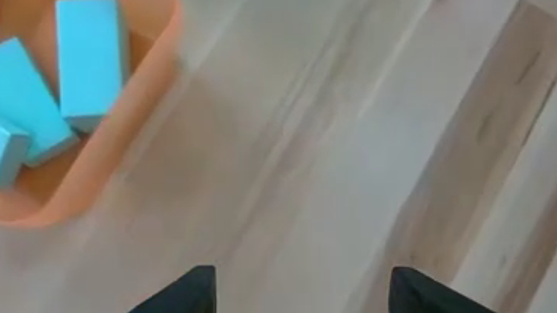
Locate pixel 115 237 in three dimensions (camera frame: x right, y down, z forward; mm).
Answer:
(-85, 42, 254)

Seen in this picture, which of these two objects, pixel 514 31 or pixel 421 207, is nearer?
pixel 421 207

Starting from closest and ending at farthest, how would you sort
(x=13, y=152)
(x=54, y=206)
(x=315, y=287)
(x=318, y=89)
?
1. (x=54, y=206)
2. (x=13, y=152)
3. (x=315, y=287)
4. (x=318, y=89)

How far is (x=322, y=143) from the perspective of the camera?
0.28 metres

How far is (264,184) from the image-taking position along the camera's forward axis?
26.8 centimetres

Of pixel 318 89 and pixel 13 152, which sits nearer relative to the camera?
pixel 13 152

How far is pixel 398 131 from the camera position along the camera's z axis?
281mm

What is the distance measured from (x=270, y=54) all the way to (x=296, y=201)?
84mm

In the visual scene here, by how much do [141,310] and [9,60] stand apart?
21.8cm

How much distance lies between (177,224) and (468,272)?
0.16m

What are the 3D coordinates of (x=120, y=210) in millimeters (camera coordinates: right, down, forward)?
(-83, 29, 258)

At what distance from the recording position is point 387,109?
283 millimetres

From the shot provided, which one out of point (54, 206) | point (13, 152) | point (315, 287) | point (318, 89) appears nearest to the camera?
point (54, 206)

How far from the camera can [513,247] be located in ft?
0.89

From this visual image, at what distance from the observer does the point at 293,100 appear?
28.0 cm

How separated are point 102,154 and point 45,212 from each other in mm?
39

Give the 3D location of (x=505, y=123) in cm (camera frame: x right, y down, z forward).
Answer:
(12.9, -1.8, 28.8)

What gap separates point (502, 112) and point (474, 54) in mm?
37

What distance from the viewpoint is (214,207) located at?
26.2cm

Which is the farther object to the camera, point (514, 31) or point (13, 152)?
point (514, 31)

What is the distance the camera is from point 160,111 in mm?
272

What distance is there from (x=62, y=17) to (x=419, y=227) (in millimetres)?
212

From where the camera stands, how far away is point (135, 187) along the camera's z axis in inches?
10.28
